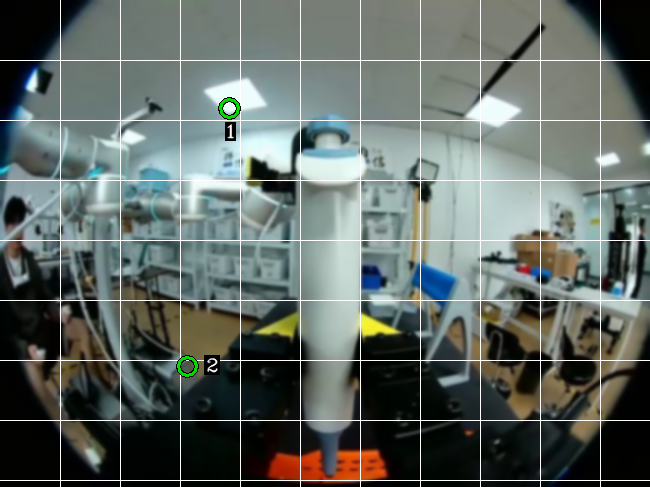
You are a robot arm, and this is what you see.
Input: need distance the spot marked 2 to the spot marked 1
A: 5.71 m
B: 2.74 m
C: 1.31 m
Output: B
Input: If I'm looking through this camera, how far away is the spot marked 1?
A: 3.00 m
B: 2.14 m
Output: B
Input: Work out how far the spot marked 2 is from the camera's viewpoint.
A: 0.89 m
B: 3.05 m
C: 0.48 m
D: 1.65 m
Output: A
